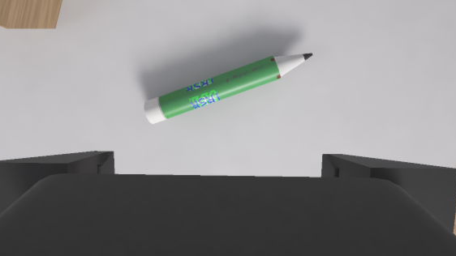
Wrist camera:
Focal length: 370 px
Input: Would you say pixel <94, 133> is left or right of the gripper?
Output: Left.
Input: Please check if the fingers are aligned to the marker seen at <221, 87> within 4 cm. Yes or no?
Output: Yes.
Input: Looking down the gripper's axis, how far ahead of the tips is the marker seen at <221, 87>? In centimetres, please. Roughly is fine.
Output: 9 cm.
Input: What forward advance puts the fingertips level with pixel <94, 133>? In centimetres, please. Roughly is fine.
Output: 11 cm.
